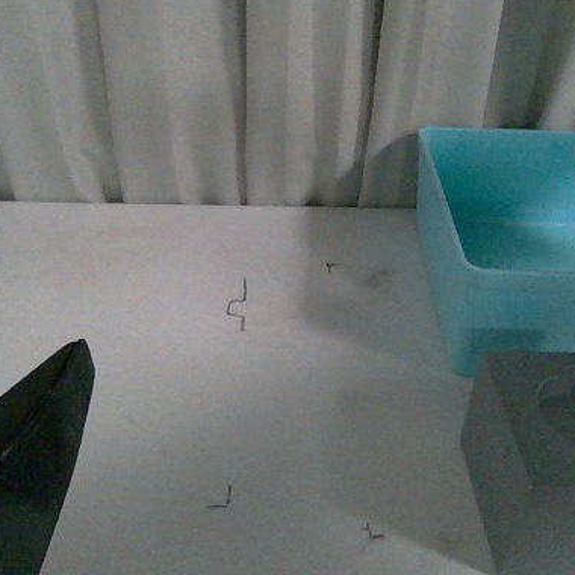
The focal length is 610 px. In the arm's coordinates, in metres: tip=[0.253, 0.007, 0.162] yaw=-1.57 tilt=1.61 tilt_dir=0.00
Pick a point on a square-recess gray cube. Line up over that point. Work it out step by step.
Square-recess gray cube: at (537, 521)
Going straight down, the gripper lands: below the picture
Error right in the picture ≈ 0.125 m
Error up in the picture ≈ 0.109 m
Picture right, in the arm's axes = (cos(yaw), sin(yaw)) = (cos(-1.57), sin(-1.57)) = (0.001, -1.000)
Picture up, in the arm's axes = (-sin(yaw), cos(yaw)) = (1.000, 0.001)
Move = error right × picture right + error up × picture up = 0.125 × (0.001, -1.000) + 0.109 × (1.000, 0.001) = (0.109, -0.125) m
Goal = tip + move = (0.253, 0.007) + (0.109, -0.125) = (0.362, -0.118) m
Length of the move = √(0.109² + (-0.125)²) = 0.166 m
Lined up to begin with (within 0.02 m)? 0.166 ≥ 0.02, so no
